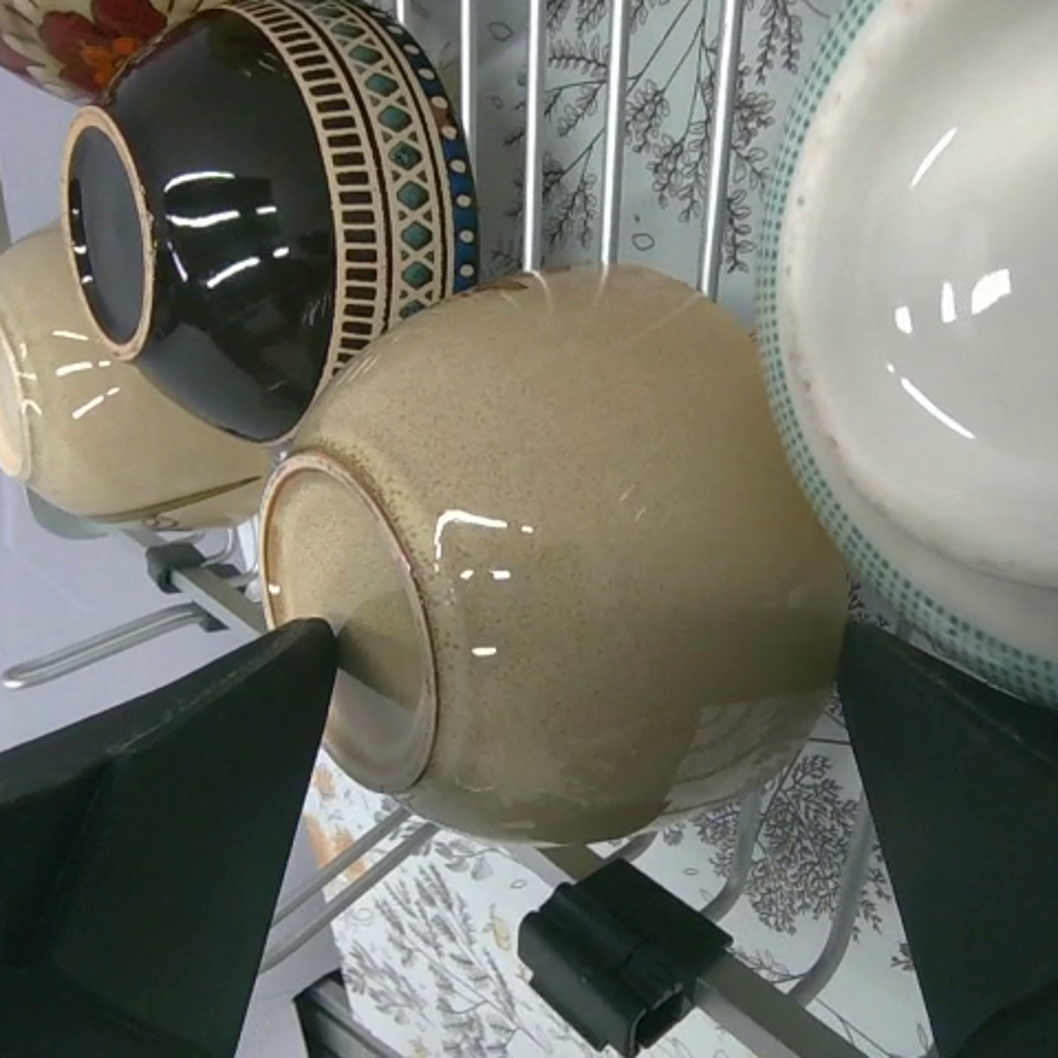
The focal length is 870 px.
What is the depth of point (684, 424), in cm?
12.8
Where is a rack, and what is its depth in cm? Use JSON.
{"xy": [774, 1023], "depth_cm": 14.7}
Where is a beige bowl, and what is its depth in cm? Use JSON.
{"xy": [545, 519], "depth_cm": 12.0}
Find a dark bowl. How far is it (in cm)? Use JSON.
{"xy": [270, 208], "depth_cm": 17.1}
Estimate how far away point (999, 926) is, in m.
0.09
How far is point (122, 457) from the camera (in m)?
0.26
